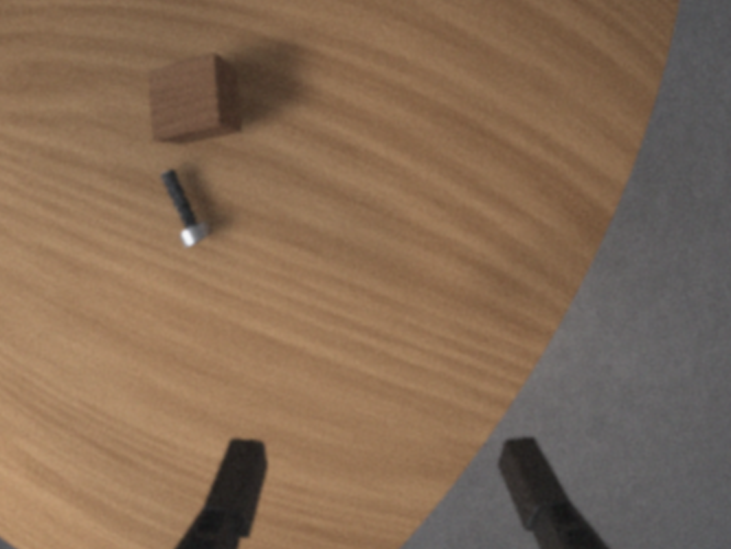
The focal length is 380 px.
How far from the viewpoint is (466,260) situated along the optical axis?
0.18m

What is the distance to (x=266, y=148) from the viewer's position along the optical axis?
0.539 feet

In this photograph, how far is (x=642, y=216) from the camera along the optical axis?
86.0cm

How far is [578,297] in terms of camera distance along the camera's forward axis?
915 mm

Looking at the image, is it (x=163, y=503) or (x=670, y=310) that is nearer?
(x=163, y=503)

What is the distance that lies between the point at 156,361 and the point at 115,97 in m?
0.15

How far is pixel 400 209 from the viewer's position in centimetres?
17.4

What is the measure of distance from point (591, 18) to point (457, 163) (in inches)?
4.70

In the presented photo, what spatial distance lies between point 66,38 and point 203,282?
0.555 feet

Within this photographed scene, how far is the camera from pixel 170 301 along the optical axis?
181 mm

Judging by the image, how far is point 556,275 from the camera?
0.18 meters

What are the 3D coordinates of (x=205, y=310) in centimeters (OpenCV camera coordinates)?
(-8.2, 1.8, 18.3)

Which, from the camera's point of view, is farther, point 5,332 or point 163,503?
point 163,503

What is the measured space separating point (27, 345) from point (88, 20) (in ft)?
0.69

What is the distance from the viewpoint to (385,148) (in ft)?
0.55

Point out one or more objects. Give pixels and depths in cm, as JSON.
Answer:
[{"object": "block", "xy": [194, 99], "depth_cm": 12.9}, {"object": "bolt", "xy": [185, 211], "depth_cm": 16.1}]

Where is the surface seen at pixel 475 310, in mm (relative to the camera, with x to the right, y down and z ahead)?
(56, 18, 188)

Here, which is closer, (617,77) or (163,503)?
(617,77)
